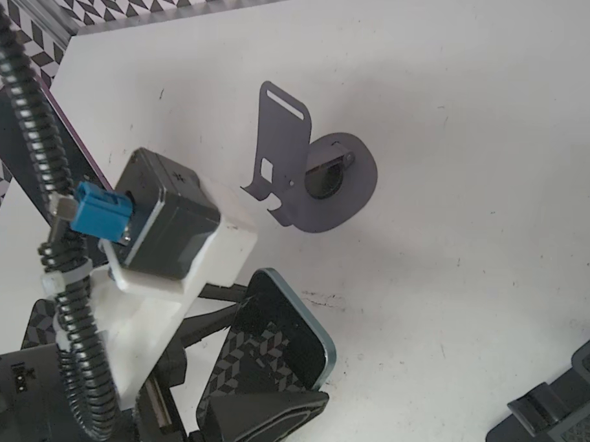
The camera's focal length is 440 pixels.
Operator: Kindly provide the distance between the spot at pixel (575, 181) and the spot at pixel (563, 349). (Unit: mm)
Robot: 106 millimetres.
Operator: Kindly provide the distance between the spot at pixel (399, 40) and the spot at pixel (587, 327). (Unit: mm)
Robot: 265 millimetres.
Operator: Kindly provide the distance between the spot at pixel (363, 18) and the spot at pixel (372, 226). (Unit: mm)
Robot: 203 millimetres.
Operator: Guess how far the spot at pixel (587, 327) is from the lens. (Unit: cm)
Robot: 28.6 centimetres.
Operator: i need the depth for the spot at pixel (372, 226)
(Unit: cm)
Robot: 35.9 centimetres.
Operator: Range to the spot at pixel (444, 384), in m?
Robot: 0.293 metres.
